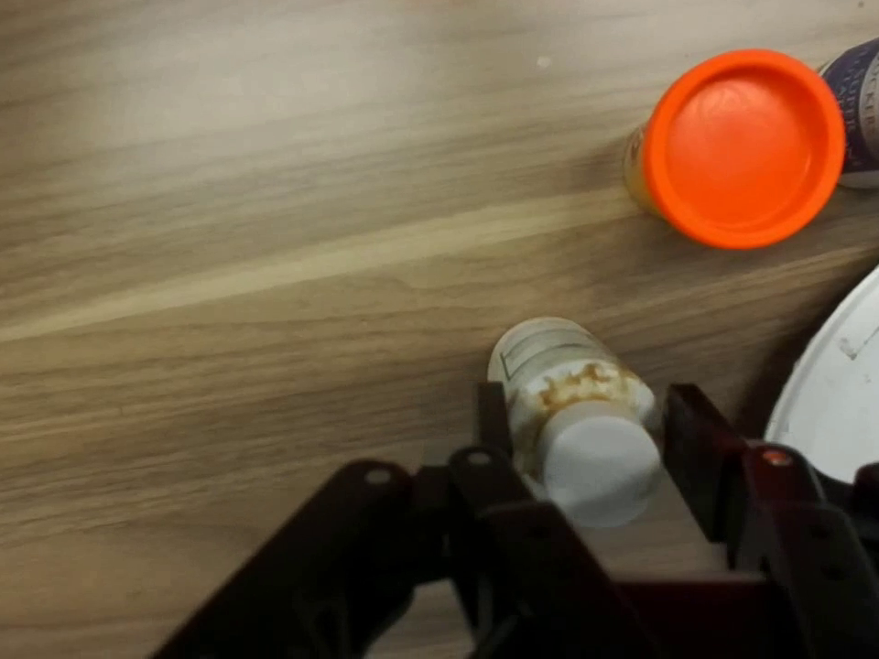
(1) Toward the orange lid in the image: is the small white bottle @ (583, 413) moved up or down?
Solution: up
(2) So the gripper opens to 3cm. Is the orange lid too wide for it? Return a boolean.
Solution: True
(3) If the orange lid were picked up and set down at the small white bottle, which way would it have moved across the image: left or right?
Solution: left
